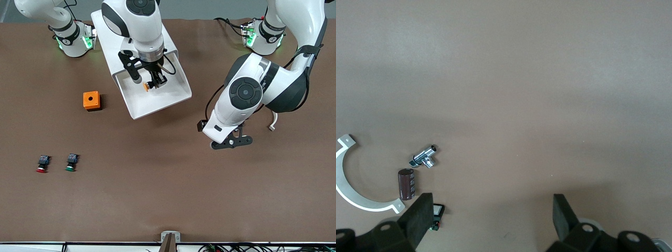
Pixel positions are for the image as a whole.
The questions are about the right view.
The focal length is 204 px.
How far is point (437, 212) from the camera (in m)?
0.433
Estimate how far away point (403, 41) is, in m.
0.366
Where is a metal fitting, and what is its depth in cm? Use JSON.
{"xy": [424, 156], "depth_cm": 40.7}
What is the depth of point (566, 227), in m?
0.118
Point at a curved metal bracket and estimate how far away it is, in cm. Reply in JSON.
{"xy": [357, 195], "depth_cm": 45.6}
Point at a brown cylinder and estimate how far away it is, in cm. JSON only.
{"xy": [406, 184], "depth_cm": 42.0}
